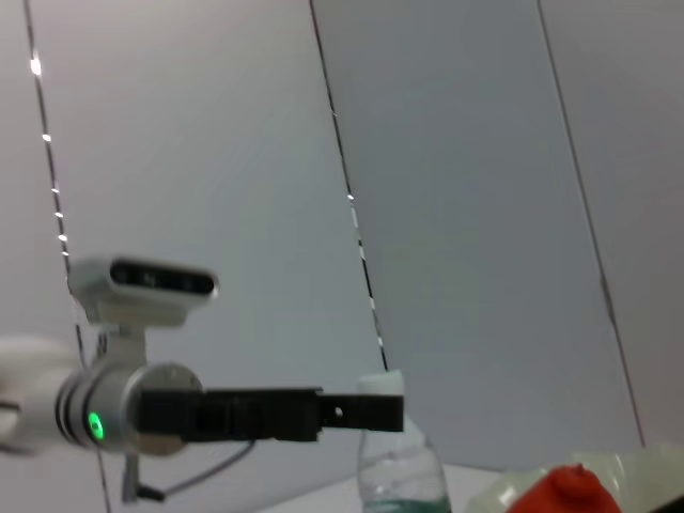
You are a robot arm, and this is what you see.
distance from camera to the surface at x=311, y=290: 94.7 cm
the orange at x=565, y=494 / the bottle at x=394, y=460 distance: 14.3 cm
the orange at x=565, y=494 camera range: 48.2 cm
